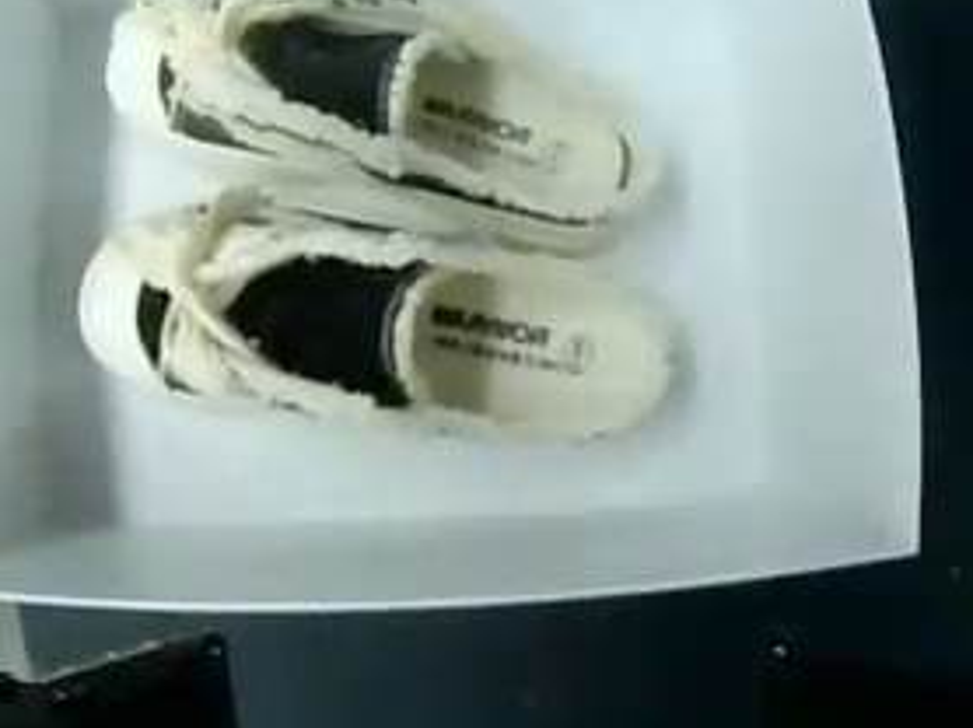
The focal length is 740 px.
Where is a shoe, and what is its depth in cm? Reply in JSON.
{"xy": [236, 299], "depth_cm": 27.4}
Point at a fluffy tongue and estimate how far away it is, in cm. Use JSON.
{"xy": [337, 71], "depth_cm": 26.3}
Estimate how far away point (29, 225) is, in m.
0.324
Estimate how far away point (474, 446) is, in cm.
34.3
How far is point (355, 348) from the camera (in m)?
0.264
